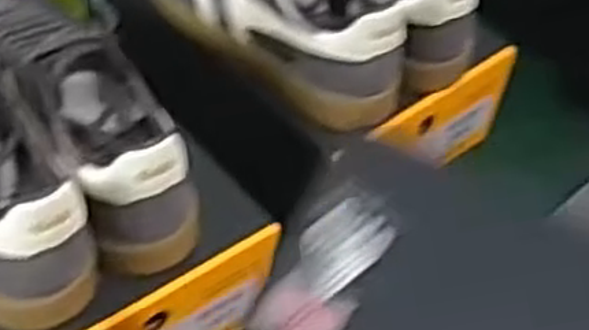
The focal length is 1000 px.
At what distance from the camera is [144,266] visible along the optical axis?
23.90 inches

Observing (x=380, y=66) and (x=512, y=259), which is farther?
(x=380, y=66)

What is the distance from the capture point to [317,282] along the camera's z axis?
0.394m

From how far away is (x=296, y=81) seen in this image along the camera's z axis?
73.1cm

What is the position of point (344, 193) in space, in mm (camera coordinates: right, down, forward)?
(21, 12, 418)

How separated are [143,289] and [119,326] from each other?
0.092 ft

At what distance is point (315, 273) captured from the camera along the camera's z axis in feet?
1.306

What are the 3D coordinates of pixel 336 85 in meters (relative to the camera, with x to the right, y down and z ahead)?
(0.029, -0.056, 0.707)

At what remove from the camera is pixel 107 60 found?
0.621m

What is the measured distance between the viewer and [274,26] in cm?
71.3

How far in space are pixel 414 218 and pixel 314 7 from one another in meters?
0.206

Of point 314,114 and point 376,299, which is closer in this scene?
point 376,299

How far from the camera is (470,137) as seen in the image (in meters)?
0.849

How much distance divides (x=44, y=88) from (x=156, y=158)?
8.7cm

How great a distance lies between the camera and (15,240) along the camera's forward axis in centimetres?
52.9

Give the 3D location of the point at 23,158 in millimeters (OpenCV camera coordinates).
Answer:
(-165, -4, 602)

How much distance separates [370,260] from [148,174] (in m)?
0.214

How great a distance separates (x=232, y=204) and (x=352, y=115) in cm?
10.9

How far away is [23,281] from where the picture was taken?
56.5cm

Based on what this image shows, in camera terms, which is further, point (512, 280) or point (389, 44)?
point (389, 44)

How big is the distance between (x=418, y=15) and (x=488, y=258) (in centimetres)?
19.4
